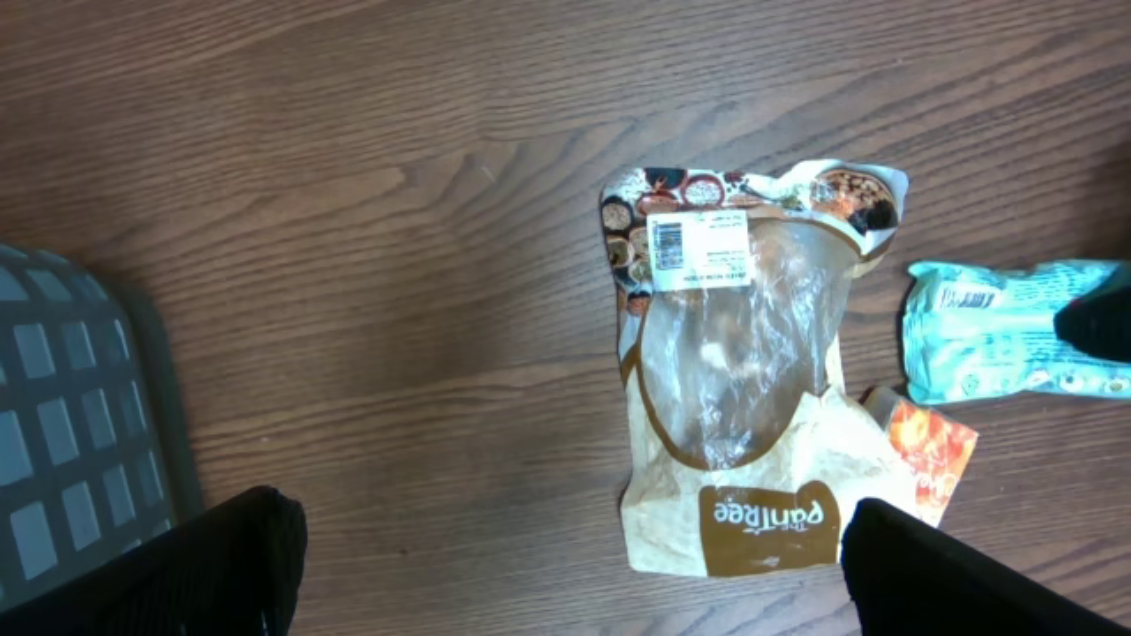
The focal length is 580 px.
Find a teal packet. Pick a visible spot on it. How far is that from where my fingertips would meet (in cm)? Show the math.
Where the fingertips would meet: at (561, 522), depth ≈ 9.5 cm
Teal packet: at (983, 350), depth ≈ 29.5 cm
Ahead = object depth - fingertip depth = 29.5 - 9.5 = 20.0 cm
Right of the fingertips ≈ 21.7 cm
Down from the fingertips ≈ -1.8 cm
Straight-line distance = √(ahead² + right² + down²) = √(20.0² + 21.7² + (-1.8)²) = 29.6 cm
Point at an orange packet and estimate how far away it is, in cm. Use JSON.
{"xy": [932, 440], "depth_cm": 29.4}
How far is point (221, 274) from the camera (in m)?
0.33
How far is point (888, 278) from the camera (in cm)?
31.6
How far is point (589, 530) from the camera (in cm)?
33.1
